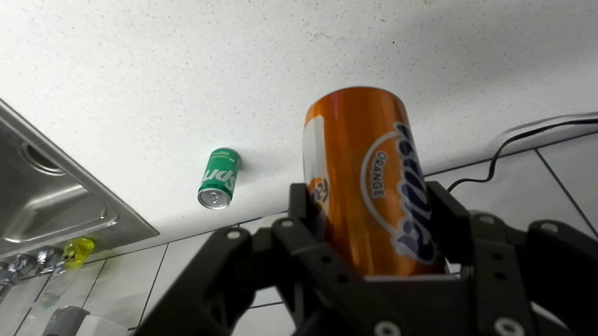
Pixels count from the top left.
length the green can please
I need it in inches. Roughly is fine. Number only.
4
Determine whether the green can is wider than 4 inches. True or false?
false
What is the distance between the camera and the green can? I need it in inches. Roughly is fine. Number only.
22
